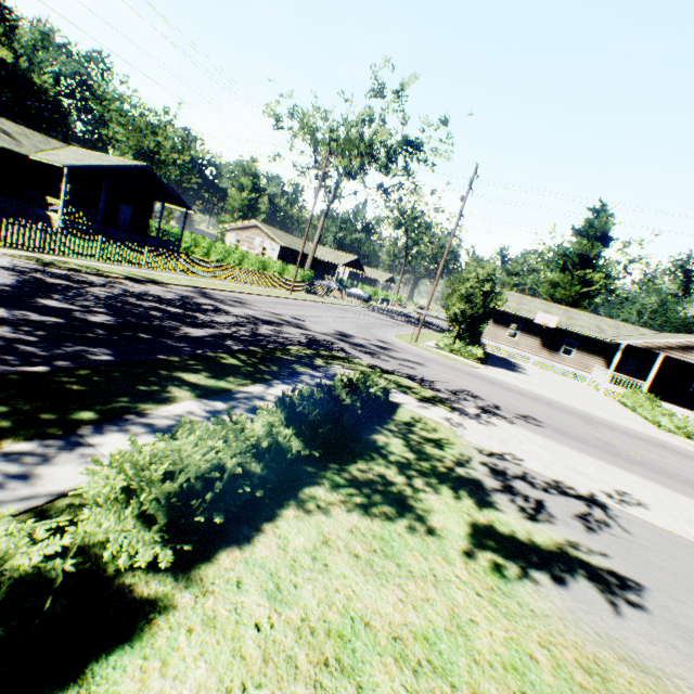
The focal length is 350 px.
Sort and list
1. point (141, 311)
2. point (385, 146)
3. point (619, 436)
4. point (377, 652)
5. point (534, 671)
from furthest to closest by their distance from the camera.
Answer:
point (385, 146) → point (619, 436) → point (141, 311) → point (534, 671) → point (377, 652)

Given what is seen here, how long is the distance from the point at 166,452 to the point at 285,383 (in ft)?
16.9

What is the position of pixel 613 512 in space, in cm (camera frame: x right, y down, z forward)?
(574, 357, 749)

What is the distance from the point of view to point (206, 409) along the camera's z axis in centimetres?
627

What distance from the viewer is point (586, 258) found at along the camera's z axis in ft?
138

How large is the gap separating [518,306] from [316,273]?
3434 centimetres

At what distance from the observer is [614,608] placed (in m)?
4.61

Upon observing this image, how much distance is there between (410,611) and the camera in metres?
3.64

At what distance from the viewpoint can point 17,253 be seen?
1382cm

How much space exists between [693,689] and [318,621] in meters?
4.23

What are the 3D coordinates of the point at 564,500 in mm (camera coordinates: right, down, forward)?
(4592, 3240, 7328)

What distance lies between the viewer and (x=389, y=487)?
5797 mm

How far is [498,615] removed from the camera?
3.93 m

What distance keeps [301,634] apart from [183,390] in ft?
15.9

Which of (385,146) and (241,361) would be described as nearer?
(241,361)

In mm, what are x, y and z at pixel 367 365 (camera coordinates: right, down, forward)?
(763, 722, 13203)

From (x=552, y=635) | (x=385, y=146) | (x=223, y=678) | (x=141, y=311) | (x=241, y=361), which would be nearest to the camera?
(x=223, y=678)

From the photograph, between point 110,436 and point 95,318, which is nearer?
point 110,436

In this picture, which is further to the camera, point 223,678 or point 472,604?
point 472,604

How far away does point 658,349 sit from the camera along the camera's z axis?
26203mm

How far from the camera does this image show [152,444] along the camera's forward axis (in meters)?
3.73

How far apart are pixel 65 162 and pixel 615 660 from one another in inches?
1359

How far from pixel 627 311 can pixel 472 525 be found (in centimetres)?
8655
